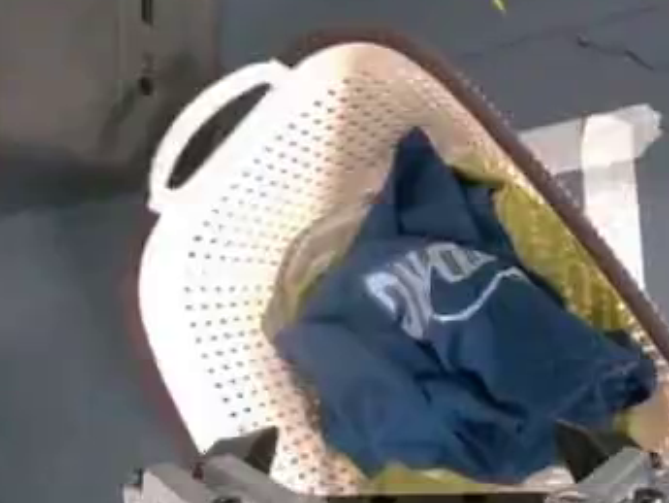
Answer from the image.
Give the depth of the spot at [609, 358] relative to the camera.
Somewhere near 56.7 centimeters.
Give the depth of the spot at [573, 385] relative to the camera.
Somewhere near 58.3 centimeters.
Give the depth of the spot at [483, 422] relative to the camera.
Somewhere near 63.4 centimeters.
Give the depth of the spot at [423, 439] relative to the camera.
Somewhere near 66.4 centimeters.
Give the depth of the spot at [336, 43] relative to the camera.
Somewhere near 58.7 centimeters.
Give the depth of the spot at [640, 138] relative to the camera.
Somewhere near 72.2 centimeters.
